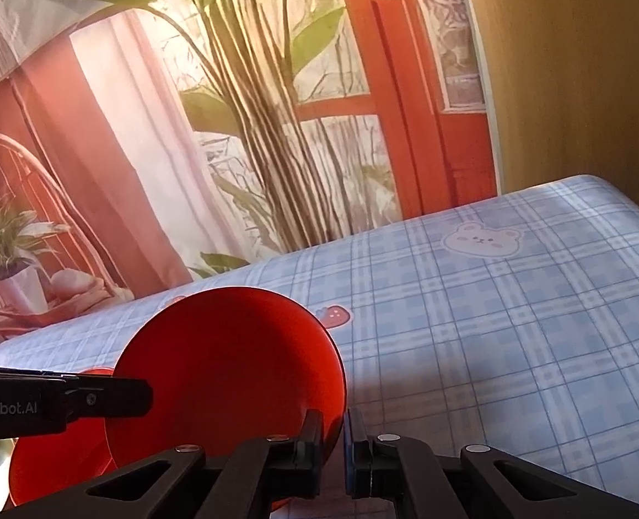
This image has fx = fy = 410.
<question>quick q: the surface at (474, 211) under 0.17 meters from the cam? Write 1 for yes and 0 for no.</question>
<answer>0</answer>
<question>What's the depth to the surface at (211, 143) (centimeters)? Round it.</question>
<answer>45 centimeters</answer>
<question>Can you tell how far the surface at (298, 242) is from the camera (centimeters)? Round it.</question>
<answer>51 centimeters</answer>
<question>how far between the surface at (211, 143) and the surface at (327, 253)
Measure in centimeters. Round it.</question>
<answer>19 centimeters</answer>
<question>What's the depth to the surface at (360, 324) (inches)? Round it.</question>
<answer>12 inches</answer>
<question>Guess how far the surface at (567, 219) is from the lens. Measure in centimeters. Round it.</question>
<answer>32 centimeters</answer>
